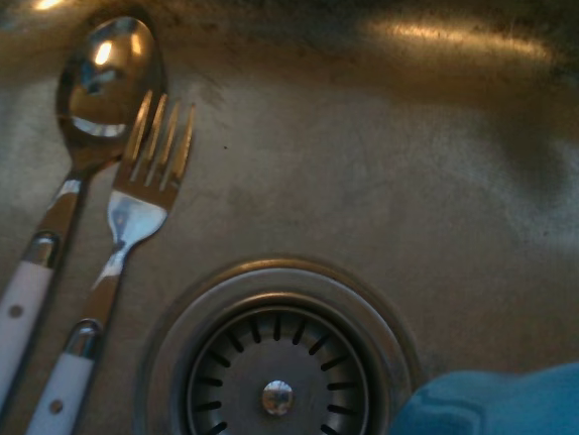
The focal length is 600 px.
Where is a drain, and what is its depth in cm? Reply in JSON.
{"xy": [277, 384], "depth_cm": 26.8}
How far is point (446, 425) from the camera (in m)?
0.26
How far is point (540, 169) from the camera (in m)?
0.29
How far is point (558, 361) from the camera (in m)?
0.27
